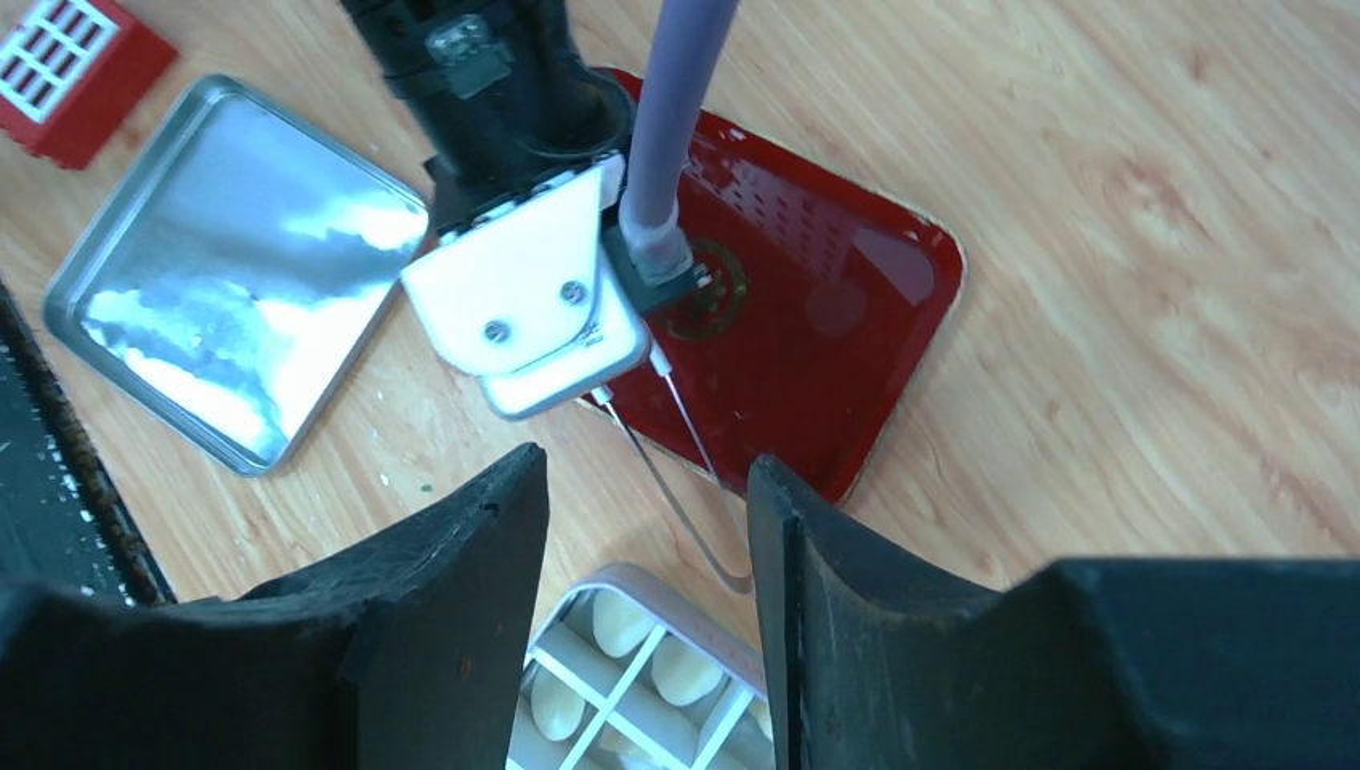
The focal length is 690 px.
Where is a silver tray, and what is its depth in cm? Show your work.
Location: (218, 292)
Endpoints: (146, 406), (321, 134)
Size in the image = sqrt((321 - 146)^2 + (406 - 134)^2) = 323 px
Real size ≈ 18.9 cm
Distance = focal length * real size / size in the image = 690 * 18.9 / 323 = 40.4 cm
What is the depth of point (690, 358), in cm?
36.5
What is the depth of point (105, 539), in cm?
39.7
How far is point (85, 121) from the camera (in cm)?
41.0
